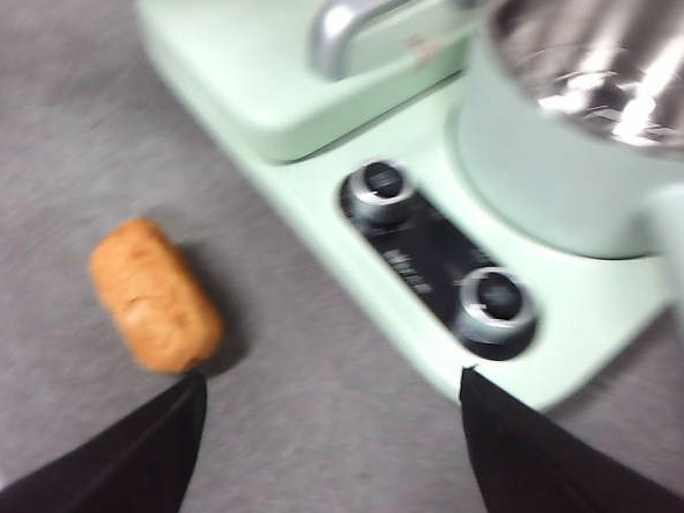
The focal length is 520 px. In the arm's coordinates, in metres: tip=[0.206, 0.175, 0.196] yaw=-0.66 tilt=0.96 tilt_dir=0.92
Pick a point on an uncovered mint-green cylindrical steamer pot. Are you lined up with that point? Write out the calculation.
Uncovered mint-green cylindrical steamer pot: at (576, 118)
Going straight down, the gripper lands at: (333, 508)
Offset right in the picture ≈ 0.102 m
Offset up in the picture ≈ 0.133 m
Picture right, in the arm's axes = (cos(yaw), sin(yaw)) = (cos(-0.66), sin(-0.66)) = (0.790, -0.613)
Picture up, in the arm's axes = (-sin(yaw), cos(yaw)) = (0.613, 0.790)
Move = offset right × picture right + offset up × picture up = 0.102 × (0.790, -0.613) + 0.133 × (0.613, 0.790) = (0.162, 0.043) m
Goal = tip + move = (0.206, 0.175) + (0.162, 0.043) = (0.368, 0.218) m
Distance to move = √(0.162² + 0.043²) = 0.168 m
Lined up (within 0.02 m)? 0.168 ≥ 0.02, so no
